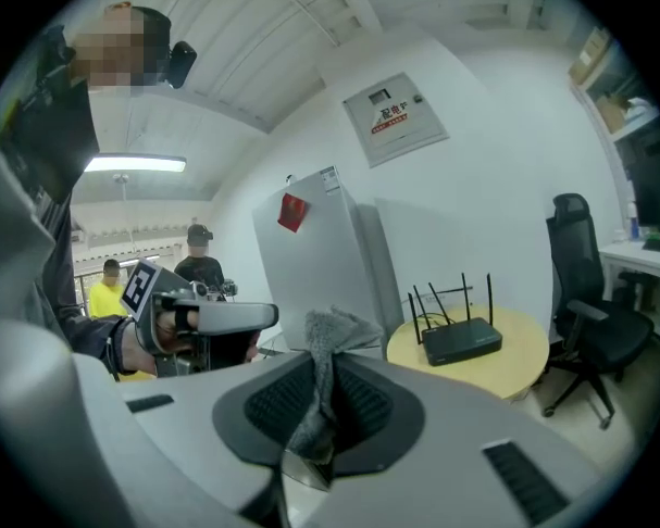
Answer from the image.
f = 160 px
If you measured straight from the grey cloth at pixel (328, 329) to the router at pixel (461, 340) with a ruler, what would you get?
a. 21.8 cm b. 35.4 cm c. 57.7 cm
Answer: c.
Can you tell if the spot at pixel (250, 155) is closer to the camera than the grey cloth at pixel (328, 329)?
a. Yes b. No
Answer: b.
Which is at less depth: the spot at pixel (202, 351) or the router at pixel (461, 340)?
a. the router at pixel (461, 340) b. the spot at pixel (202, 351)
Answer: b.
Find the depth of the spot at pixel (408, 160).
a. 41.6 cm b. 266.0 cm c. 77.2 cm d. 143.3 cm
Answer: c.
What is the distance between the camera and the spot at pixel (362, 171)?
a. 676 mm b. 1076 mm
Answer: b.
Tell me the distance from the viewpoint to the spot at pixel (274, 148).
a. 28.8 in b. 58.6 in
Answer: b.
